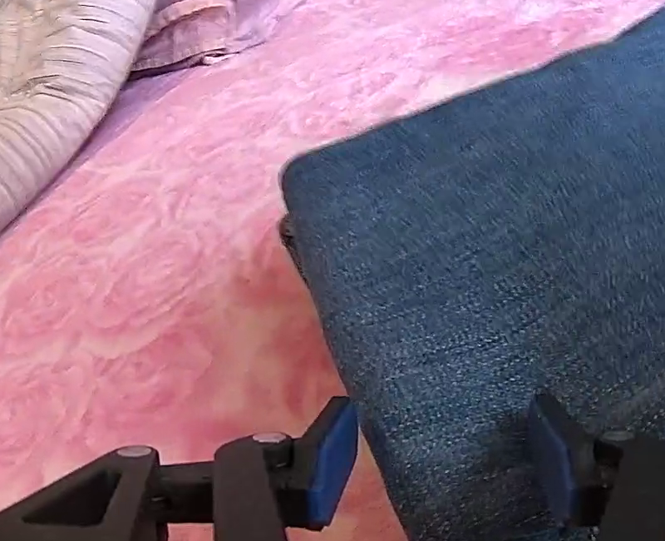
The point at (41, 44) or the point at (212, 169), farther from camera?
Answer: The point at (41, 44).
Report the depth value at the point at (51, 381). (in cm)
Answer: 36.9 centimetres.
So how far away from us is the point at (200, 300) in this picture? (in cm)
Answer: 36.8 centimetres.
The point at (273, 116) is how far from the camera? (in cm)
Answer: 56.7 centimetres.
